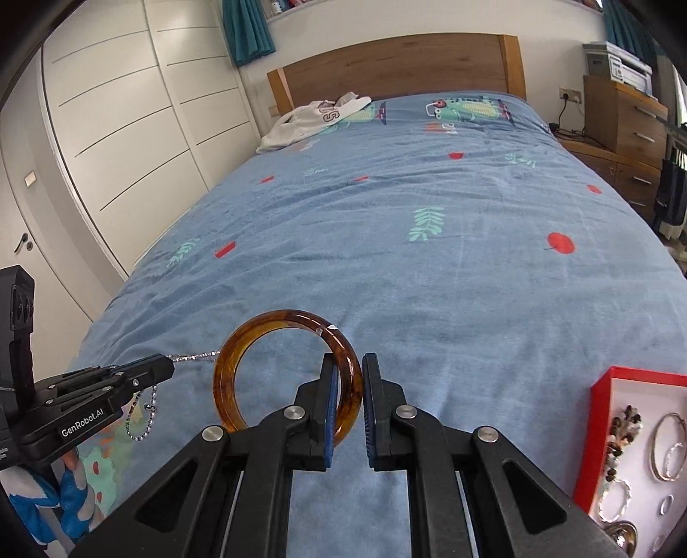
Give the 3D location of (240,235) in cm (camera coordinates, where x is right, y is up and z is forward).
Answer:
(-20.9, 10.9, 46.8)

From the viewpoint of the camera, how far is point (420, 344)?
0.746 ft

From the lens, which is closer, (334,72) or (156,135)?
(156,135)

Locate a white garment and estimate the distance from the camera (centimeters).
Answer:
(313, 120), 108.1 centimeters

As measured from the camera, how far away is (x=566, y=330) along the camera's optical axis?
19.1 cm

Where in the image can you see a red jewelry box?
[601, 429]

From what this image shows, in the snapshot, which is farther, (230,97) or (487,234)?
(230,97)

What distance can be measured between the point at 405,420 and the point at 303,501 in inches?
6.14

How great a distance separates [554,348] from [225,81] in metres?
2.088

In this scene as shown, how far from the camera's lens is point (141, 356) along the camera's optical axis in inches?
11.99

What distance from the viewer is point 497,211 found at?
1.156 ft

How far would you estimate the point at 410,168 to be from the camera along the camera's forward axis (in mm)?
533

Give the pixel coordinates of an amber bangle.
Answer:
[241, 348]

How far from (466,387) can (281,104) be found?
74.65 inches

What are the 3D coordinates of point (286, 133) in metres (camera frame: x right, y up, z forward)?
(-0.319, 0.804, 1.139)

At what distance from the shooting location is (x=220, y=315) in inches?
12.69

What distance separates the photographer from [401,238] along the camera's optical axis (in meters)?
0.349

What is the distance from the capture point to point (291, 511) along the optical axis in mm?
148

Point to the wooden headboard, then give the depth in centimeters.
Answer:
(395, 69), 108.3 centimeters

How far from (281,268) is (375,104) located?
115.7cm
